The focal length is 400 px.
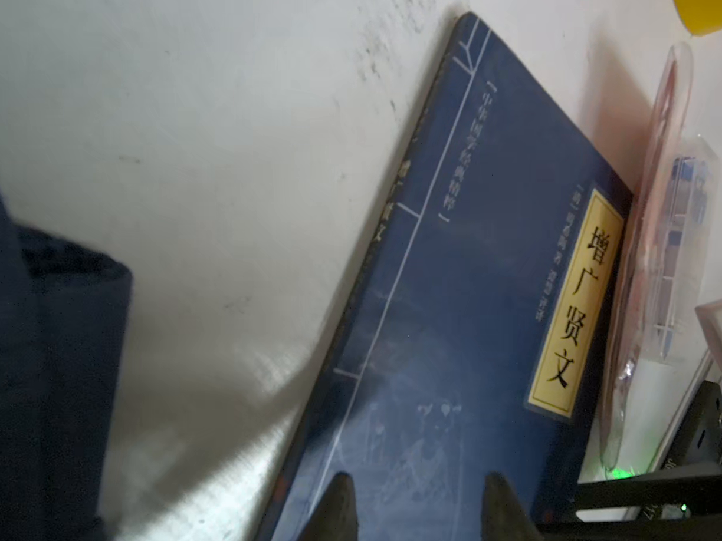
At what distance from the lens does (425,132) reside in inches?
4.72

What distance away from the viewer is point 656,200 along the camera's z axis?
0.170m

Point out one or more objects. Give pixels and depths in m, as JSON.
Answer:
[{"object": "yellow label", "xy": [576, 310], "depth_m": 0.163}]

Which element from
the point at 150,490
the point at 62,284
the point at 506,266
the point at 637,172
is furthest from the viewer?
the point at 637,172

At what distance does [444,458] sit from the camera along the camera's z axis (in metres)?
0.132

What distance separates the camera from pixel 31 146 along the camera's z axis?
87 mm

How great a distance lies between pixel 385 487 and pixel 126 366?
7.7 cm

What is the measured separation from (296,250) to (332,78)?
0.046 m

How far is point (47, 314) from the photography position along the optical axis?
7.7 cm

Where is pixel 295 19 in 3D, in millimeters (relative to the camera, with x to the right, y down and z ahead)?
(-16, -61, 107)

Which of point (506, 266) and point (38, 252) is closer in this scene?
point (38, 252)

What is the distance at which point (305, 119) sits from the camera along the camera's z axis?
11.1cm

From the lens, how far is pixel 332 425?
113 mm

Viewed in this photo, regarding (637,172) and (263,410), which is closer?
(263,410)

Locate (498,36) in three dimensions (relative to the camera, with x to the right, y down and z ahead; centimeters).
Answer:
(4.7, -7.5, 12.9)

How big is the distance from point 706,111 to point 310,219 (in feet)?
0.936

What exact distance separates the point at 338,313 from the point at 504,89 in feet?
0.302

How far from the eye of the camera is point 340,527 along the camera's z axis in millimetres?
78
